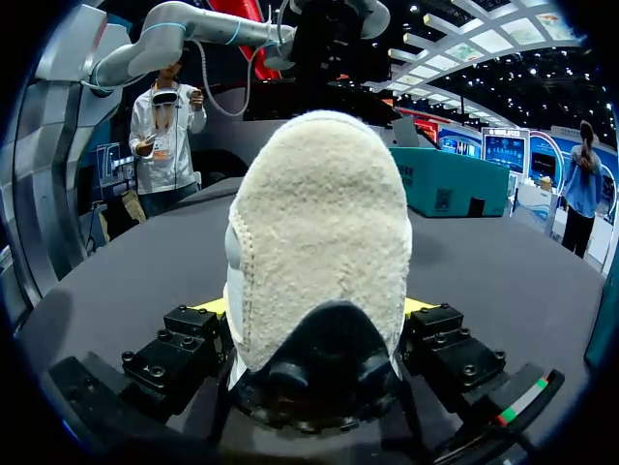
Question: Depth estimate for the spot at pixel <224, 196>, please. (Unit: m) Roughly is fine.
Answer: 0.54m

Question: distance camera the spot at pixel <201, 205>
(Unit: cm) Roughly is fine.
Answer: 45cm

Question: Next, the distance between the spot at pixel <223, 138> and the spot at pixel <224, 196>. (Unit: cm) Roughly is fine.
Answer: 221cm

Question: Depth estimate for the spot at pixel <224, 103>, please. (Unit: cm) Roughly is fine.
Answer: 220cm

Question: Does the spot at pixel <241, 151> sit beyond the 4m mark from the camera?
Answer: nope

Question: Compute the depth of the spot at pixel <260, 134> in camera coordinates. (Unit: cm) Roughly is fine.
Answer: 233cm

